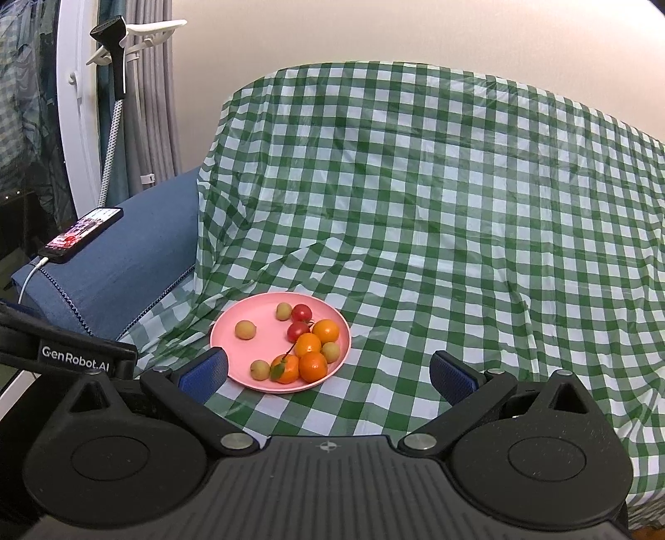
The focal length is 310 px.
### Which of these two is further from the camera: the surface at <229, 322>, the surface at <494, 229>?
surface at <494, 229>

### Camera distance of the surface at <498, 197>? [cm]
63.0

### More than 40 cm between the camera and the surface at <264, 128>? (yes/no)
yes

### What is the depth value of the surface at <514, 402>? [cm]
7.5

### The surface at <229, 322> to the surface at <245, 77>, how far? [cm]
85.5

